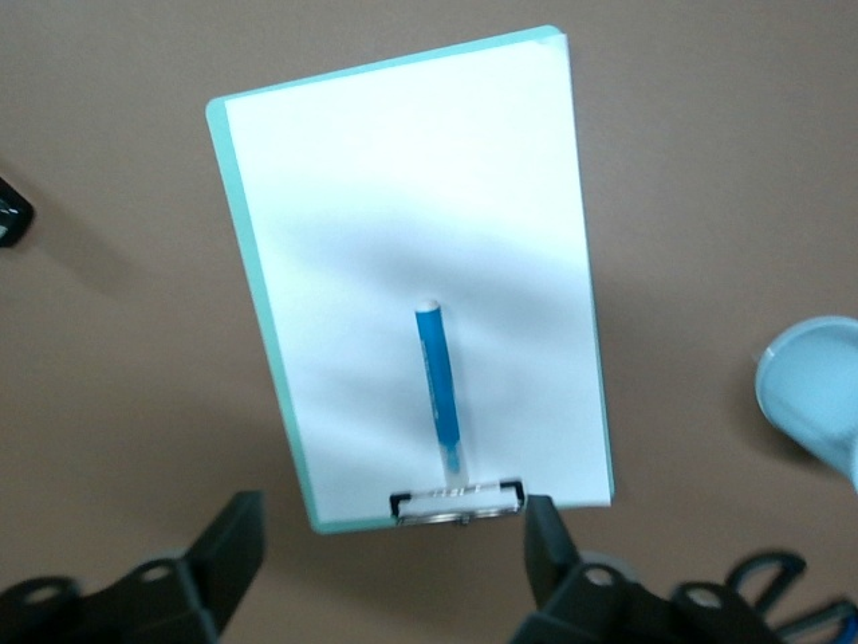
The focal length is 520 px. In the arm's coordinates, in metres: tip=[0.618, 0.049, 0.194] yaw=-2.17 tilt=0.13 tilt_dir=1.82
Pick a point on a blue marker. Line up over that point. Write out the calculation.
Blue marker: pixel (431, 328)
Spot straight below the gripper: (435, 358)
Error right in the picture: about -0.003 m
Error up in the picture: about 0.020 m
Picture right, in the arm's axes = (cos(yaw), sin(yaw)) = (cos(-2.17), sin(-2.17)) = (-0.564, -0.826)
Picture up, in the arm's axes = (-sin(yaw), cos(yaw)) = (0.826, -0.564)
Move = error right * picture right + error up * picture up = -0.003 * (-0.564, -0.826) + 0.020 * (0.826, -0.564) = (0.018, -0.009) m
Goal = tip + move = (0.618, 0.049) + (0.018, -0.009) = (0.636, 0.040) m
Length of the move = sqrt(0.018^2 + (-0.009)^2) = 0.02012 m
Already lined up (within 0.02 m)? 0.02012 >= 0.02, so no
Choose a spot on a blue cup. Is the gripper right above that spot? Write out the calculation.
Blue cup: pixel (809, 368)
Spot straight below the gripper: (435, 358)
Error right in the picture: about 0.217 m
Error up in the picture: about 0.004 m
Picture right, in the arm's axes = (cos(yaw), sin(yaw)) = (cos(-2.17), sin(-2.17)) = (-0.564, -0.826)
Picture up, in the arm's axes = (-sin(yaw), cos(yaw)) = (0.826, -0.564)
Move = error right * picture right + error up * picture up = 0.217 * (-0.564, -0.826) + 0.004 * (0.826, -0.564) = (-0.119, -0.181) m
Goal = tip + move = (0.618, 0.049) + (-0.119, -0.181) = (0.499, -0.132) m
Length of the move = sqrt((-0.119)^2 + (-0.181)^2) = 0.217 m
Lined up (within 0.02 m)? 0.217 >= 0.02, so no
